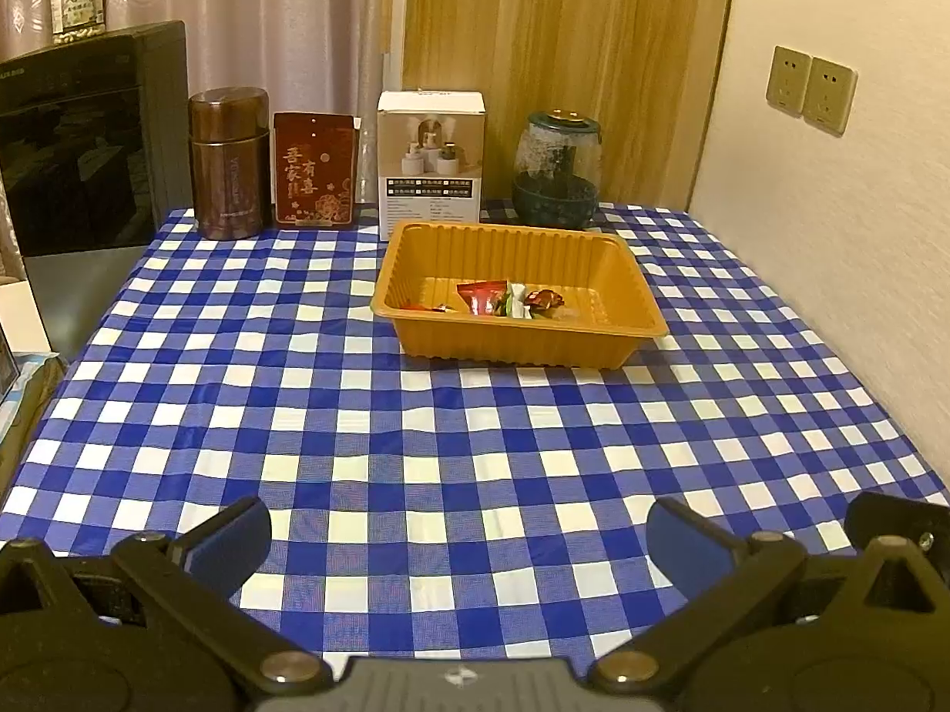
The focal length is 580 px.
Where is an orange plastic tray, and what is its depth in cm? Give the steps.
Position in the image: (566, 339)
Opposite edges: (376, 284), (657, 305)
Size in pixels = sqrt((657 - 376)^2 + (305 - 284)^2) = 282 px
Actual size ≈ 27.7 cm
Depth = focal length * actual size / size in pixels = 580 * 27.7 / 282 = 57.0 cm
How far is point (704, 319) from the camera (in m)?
0.657
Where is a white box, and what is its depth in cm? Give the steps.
Position in the image: (429, 134)
Opposite edges: (378, 165), (482, 165)
Size in pixels = 482 - 378 = 104 px
Actual size ≈ 13.3 cm
Depth = focal length * actual size / size in pixels = 580 * 13.3 / 104 = 74.2 cm
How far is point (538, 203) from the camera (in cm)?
78.5
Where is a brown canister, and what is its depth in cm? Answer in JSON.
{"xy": [228, 120], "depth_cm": 65.1}
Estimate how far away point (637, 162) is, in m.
0.887
